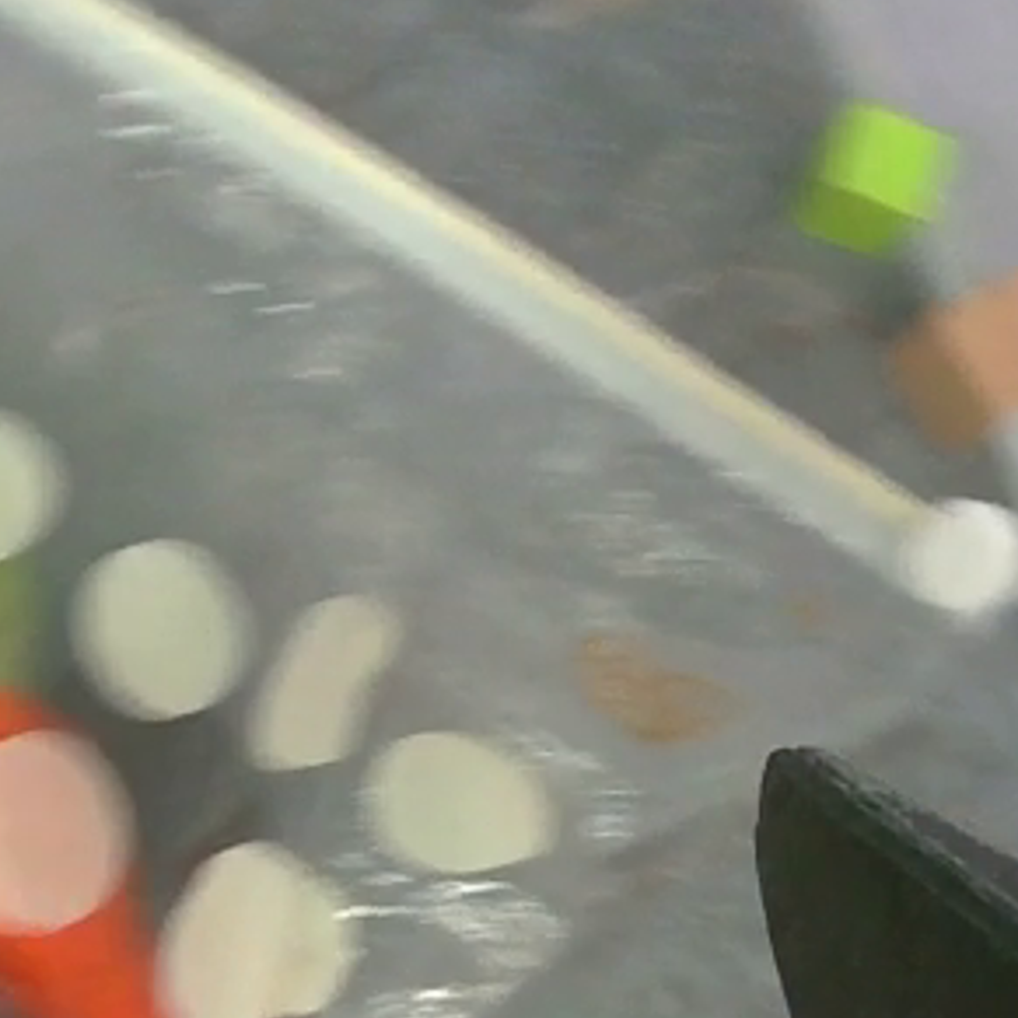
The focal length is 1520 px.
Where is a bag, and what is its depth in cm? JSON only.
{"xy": [547, 428], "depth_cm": 25.2}
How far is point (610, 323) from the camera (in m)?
0.252
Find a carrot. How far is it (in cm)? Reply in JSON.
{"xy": [75, 970], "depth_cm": 22.4}
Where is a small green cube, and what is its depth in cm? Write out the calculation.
Location: (876, 173)
Edges: (849, 250), (905, 114)
Apparent span = sqrt((905 - 849)^2 + (250 - 114)^2) = 147 px
True span ≈ 3.4 cm
Distance = focal length * true span / apparent span = 1520 * 3.4 / 147 = 35.2 cm
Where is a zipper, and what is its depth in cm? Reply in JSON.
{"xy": [372, 183], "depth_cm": 26.9}
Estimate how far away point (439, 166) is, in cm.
37.4
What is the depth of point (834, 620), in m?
0.244
